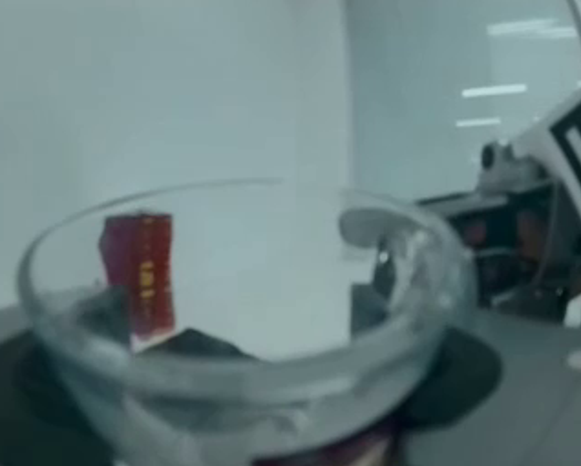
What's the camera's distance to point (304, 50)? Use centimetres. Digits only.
122.4

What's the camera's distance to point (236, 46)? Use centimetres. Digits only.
85.3

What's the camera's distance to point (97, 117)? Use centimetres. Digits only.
49.2

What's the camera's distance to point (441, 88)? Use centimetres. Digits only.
101.1

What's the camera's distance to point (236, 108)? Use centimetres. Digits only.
90.8

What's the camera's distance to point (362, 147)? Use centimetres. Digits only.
119.7

